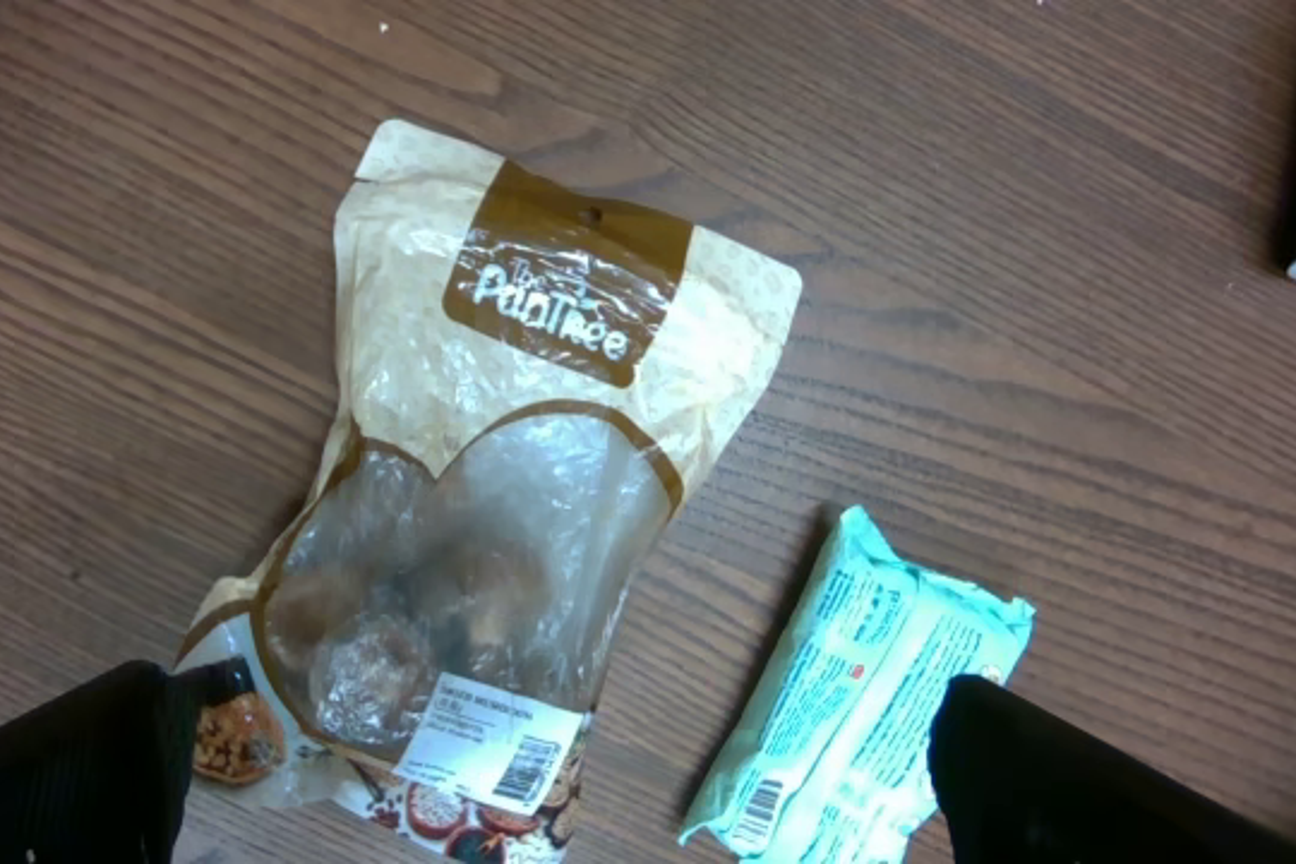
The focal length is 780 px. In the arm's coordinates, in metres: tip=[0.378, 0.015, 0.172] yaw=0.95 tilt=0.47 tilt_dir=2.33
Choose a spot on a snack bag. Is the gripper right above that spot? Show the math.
Snack bag: at (565, 325)
Going straight down, the gripper lands at: (507, 545)
Gap right in the picture ~ 0.019 m
Gap up in the picture ~ 0.070 m
Picture right, in the arm's axes = (cos(yaw), sin(yaw)) = (cos(0.95), sin(0.95)) = (0.582, 0.813)
Picture up, in the arm's axes = (-sin(yaw), cos(yaw)) = (-0.813, 0.582)
Move = gap right * picture right + gap up * picture up = 0.019 * (0.582, 0.813) + 0.070 * (-0.813, 0.582) = (-0.046, 0.056) m
Target = tip + move = (0.378, 0.015) + (-0.046, 0.056) = (0.332, 0.071) m
Distance to move = sqrt((-0.046)**2 + 0.056**2) = 0.072 m
Lined up (within 0.02 m)? 0.072 >= 0.02, so no
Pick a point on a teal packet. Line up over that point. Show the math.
Teal packet: at (817, 795)
Going straight down, the gripper lands at: (507, 545)
Gap right in the picture ~ 0.105 m
Gap up in the picture ~ -0.087 m
Picture right, in the arm's axes = (cos(yaw), sin(yaw)) = (cos(0.95), sin(0.95)) = (0.582, 0.813)
Picture up, in the arm's axes = (-sin(yaw), cos(yaw)) = (-0.813, 0.582)
Move = gap right * picture right + gap up * picture up = 0.105 * (0.582, 0.813) + (-0.087) * (-0.813, 0.582) = (0.132, 0.035) m
Target = tip + move = (0.378, 0.015) + (0.132, 0.035) = (0.510, 0.050) m
Distance to move = sqrt(0.132**2 + 0.035**2) = 0.137 m
Lined up already (within 0.02 m)? 0.137 >= 0.02, so no
